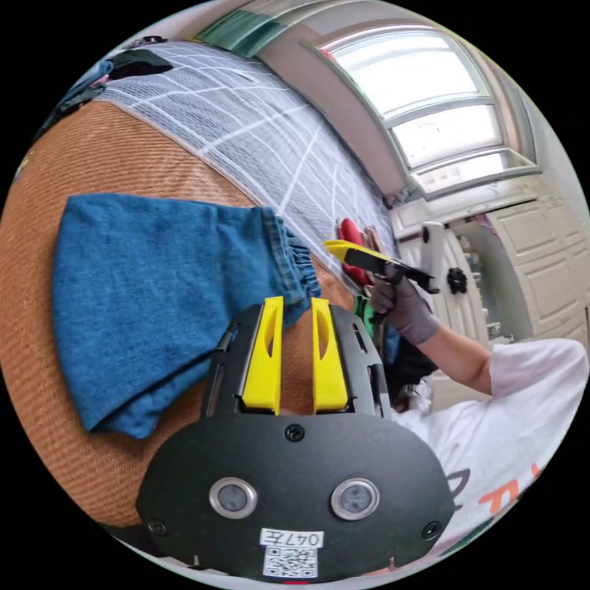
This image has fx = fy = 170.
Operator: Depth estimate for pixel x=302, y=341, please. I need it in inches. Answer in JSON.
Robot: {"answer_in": 26.5}
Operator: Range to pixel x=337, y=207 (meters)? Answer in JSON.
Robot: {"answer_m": 1.303}
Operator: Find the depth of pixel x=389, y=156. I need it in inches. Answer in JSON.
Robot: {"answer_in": 94.6}
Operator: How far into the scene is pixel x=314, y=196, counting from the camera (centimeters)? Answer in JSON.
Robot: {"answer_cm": 104.3}
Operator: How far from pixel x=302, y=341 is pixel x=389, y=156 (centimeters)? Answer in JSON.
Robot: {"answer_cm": 391.4}
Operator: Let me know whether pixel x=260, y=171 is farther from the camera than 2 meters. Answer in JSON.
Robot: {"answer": false}
